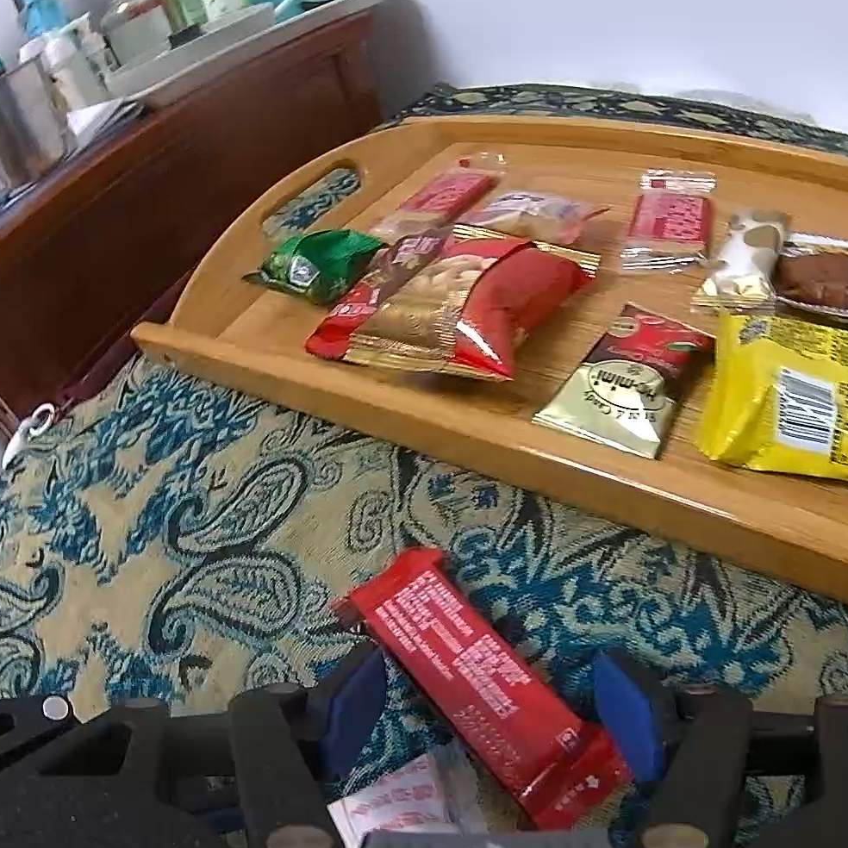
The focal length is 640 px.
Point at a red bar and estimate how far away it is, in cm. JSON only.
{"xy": [481, 678], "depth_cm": 15.4}
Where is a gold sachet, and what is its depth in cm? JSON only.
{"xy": [627, 385], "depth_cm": 20.1}
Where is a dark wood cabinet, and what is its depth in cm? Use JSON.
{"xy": [153, 213], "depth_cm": 39.8}
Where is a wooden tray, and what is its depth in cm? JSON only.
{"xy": [782, 527], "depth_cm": 15.3}
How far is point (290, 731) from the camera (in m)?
0.083
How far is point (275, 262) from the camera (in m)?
0.268
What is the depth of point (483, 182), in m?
0.329
